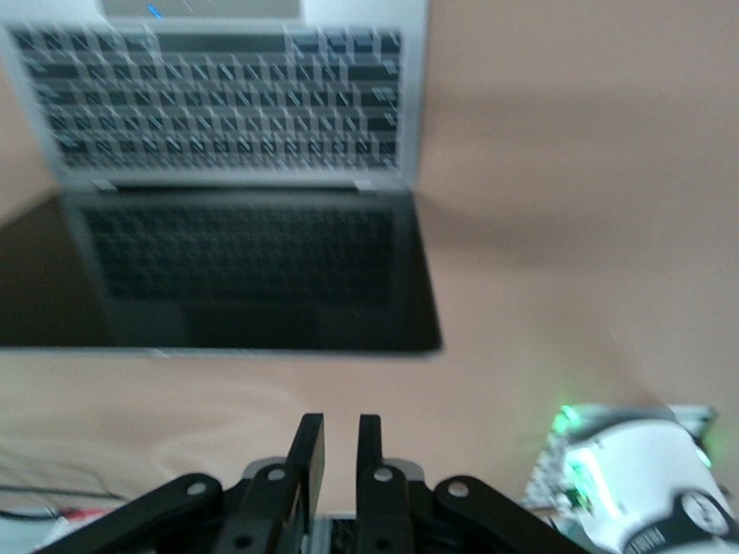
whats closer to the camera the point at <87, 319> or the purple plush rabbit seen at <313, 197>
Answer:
no purple plush rabbit in this image
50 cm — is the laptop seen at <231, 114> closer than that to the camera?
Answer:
yes
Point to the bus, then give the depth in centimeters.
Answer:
bus not visible
